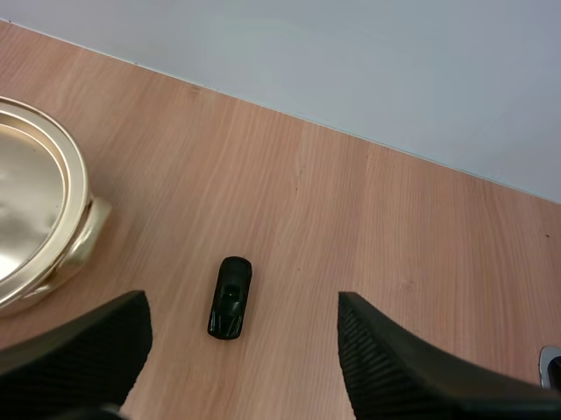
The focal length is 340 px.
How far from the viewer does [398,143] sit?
408mm

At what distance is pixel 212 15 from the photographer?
310 millimetres

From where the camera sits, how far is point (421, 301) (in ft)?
1.107

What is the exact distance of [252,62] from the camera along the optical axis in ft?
1.147

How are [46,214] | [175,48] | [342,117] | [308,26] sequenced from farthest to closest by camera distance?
1. [342,117]
2. [175,48]
3. [308,26]
4. [46,214]

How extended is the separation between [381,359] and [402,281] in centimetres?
28.4

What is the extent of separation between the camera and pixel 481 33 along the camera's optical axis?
0.276 metres

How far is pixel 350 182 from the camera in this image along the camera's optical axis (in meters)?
0.382

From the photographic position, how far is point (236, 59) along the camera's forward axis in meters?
0.352

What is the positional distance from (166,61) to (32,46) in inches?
5.66

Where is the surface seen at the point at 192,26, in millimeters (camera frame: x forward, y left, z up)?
(325, 87, 179)

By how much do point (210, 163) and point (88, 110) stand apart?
5.41 inches

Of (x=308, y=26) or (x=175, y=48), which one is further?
(x=175, y=48)

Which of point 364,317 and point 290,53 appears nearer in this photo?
point 364,317

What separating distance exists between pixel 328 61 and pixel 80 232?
26.1 centimetres

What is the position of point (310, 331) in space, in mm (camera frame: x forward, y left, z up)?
(302, -24, -105)

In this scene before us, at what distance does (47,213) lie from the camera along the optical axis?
0.225 m

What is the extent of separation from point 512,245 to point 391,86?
23.4cm

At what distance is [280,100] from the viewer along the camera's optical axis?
0.389m

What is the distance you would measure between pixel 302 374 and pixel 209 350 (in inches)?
3.19

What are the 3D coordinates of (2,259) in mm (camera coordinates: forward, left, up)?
(209, 174, -29)

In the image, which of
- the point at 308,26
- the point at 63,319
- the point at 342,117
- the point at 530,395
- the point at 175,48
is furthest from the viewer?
the point at 342,117

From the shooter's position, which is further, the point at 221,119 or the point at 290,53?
the point at 221,119
